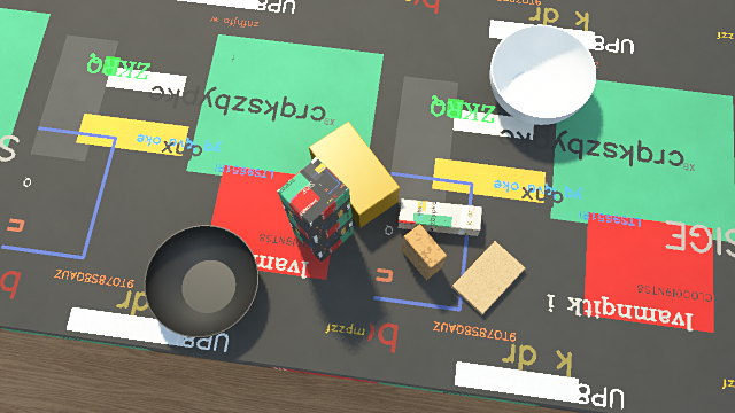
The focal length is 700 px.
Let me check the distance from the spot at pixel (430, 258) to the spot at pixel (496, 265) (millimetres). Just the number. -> 83
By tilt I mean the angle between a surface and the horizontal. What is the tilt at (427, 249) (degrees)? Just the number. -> 0
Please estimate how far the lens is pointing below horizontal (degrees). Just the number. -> 72
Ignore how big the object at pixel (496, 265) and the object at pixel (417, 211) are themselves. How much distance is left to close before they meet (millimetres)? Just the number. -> 16
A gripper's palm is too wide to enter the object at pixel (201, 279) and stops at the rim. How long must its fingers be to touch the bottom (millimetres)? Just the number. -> 32
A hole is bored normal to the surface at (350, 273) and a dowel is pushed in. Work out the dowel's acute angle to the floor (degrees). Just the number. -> 90
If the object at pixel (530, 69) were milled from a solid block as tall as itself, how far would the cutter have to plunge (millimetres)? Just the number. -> 49
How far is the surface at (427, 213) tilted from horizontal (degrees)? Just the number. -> 0
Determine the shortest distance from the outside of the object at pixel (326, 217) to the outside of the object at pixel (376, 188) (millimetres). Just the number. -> 8
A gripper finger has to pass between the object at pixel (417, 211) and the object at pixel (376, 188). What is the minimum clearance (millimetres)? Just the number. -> 4
